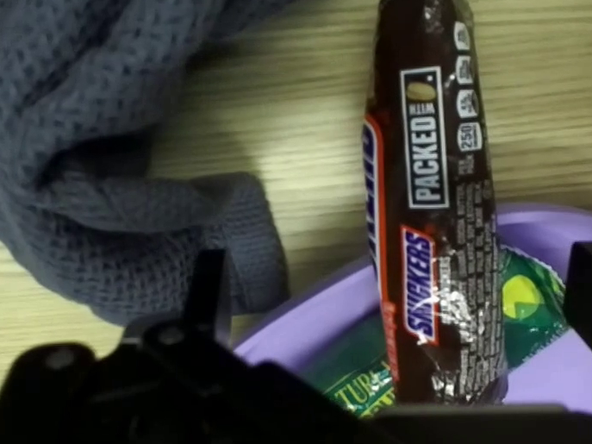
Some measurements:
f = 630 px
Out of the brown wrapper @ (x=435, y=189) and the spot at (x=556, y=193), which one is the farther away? The spot at (x=556, y=193)
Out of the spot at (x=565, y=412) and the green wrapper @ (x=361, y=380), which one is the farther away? The green wrapper @ (x=361, y=380)
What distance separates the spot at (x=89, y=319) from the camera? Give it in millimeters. Around 253 mm
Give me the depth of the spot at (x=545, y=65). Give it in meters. Around 0.203 m
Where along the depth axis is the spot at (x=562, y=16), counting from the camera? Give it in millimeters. Around 197 mm
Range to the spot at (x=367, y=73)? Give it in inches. Around 8.1 in
